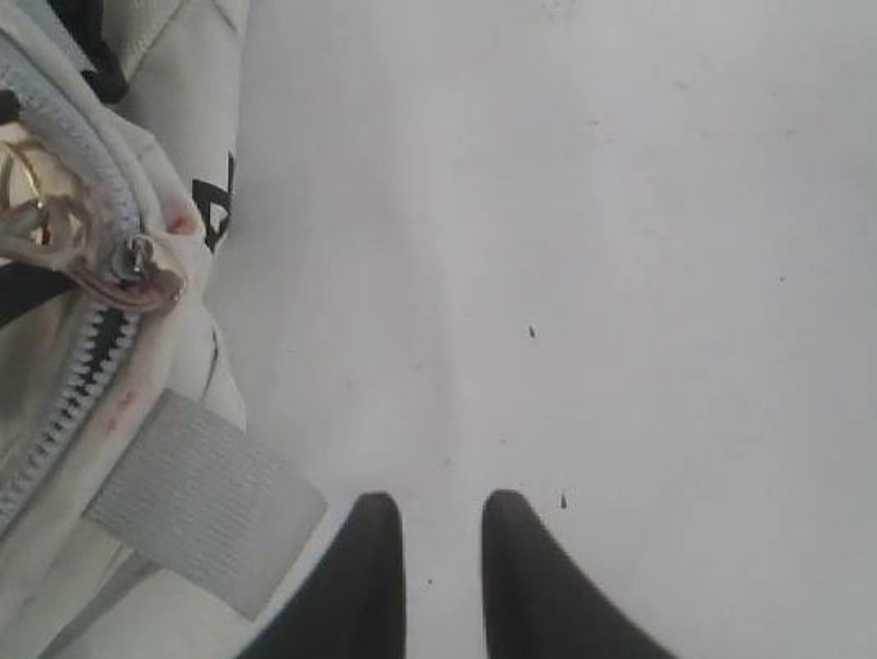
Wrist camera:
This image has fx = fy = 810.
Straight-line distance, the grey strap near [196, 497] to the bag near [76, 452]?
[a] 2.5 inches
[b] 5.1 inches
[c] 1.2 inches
[c] 1.2 inches

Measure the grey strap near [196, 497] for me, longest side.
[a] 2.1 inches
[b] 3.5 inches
[a] 2.1 inches

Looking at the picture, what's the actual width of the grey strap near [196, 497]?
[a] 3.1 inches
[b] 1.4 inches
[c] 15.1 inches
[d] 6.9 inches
[b] 1.4 inches

